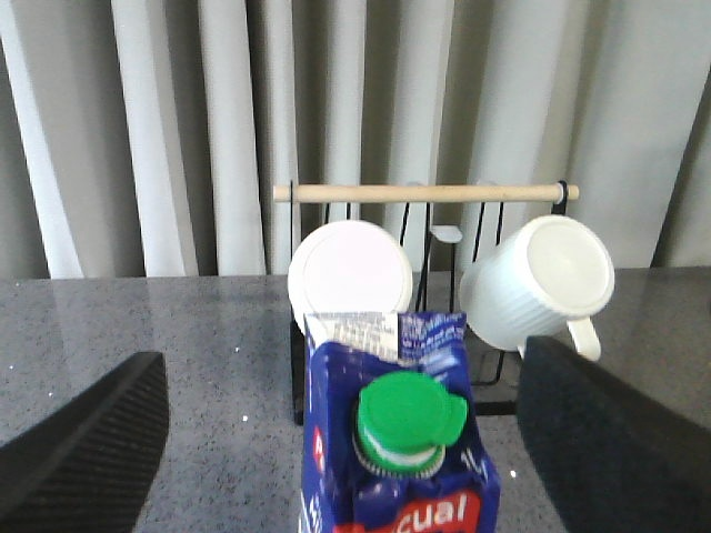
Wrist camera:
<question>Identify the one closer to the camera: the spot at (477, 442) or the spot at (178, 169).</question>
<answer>The spot at (477, 442) is closer.</answer>
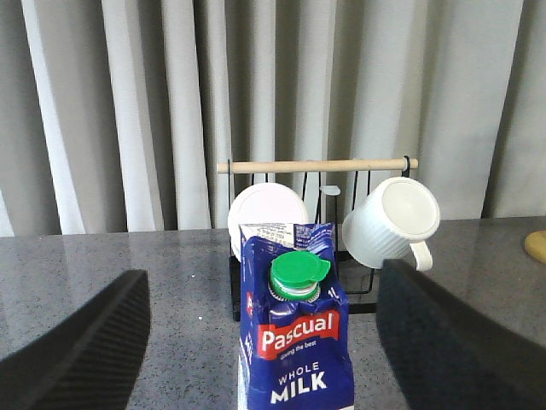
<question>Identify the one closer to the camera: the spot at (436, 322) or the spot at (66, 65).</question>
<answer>The spot at (436, 322) is closer.</answer>
